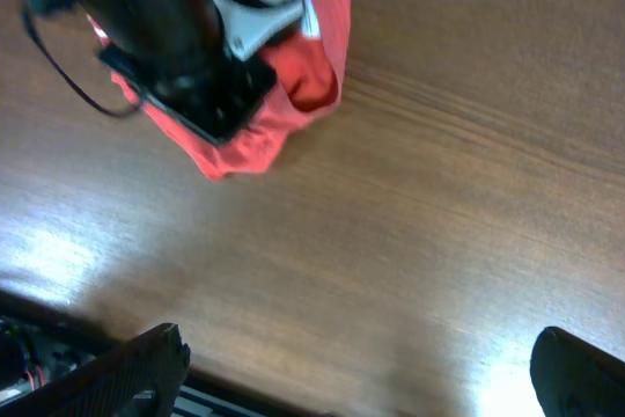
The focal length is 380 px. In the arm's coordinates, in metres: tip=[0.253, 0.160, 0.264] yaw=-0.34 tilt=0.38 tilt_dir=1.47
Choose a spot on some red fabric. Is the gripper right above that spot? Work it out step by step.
Red fabric: pixel (306, 59)
Where the gripper would land: (386, 227)
Offset right in the picture ~ -0.065 m
Offset up in the picture ~ 0.144 m
Picture right, in the arm's axes = (cos(yaw), sin(yaw)) = (cos(-0.34), sin(-0.34)) = (0.943, -0.333)
Picture up, in the arm's axes = (-sin(yaw), cos(yaw)) = (0.333, 0.943)
Move = offset right * picture right + offset up * picture up = -0.065 * (0.943, -0.333) + 0.144 * (0.333, 0.943) = (-0.013, 0.157) m
Target = tip + move = (0.253, 0.160) + (-0.013, 0.157) = (0.240, 0.317) m
Distance to move = sqrt((-0.013)**2 + 0.157**2) = 0.158 m
Lined up (within 0.02 m)? 0.158 >= 0.02, so no
